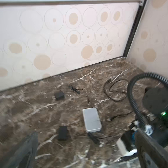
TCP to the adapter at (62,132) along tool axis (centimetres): 22
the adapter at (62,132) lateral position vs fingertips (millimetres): left: 94
